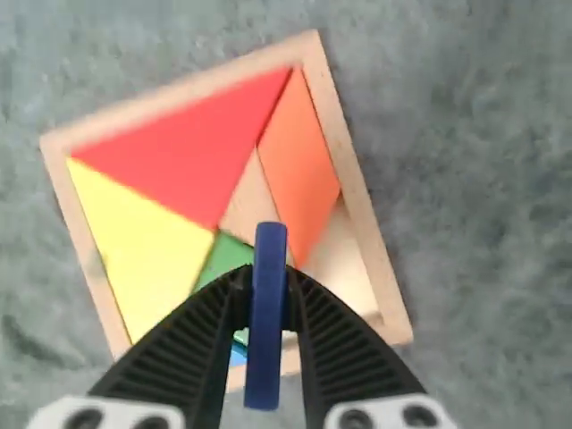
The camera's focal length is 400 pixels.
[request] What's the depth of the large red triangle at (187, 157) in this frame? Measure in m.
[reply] About 0.16 meters.
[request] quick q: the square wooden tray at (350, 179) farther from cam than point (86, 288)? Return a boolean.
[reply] False
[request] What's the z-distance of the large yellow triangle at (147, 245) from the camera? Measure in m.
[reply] About 0.16 meters.
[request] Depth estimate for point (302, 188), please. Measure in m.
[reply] About 0.15 meters.
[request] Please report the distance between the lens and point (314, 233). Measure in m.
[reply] About 0.15 meters.
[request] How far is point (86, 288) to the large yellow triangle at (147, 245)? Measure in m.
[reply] About 0.04 meters.
